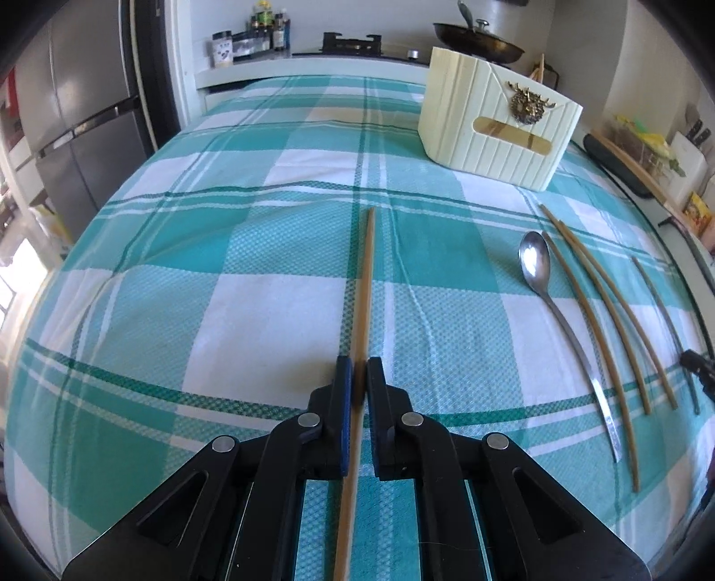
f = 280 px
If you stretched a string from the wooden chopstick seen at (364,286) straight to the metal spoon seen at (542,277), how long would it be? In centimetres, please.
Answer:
12.7 centimetres.
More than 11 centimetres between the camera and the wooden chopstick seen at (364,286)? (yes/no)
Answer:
Yes.
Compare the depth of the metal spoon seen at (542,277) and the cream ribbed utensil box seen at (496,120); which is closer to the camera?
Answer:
The metal spoon.
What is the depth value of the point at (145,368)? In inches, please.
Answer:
4.5 inches.
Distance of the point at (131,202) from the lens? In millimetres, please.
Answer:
200 millimetres.
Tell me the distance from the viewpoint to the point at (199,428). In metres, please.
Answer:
0.103 metres.
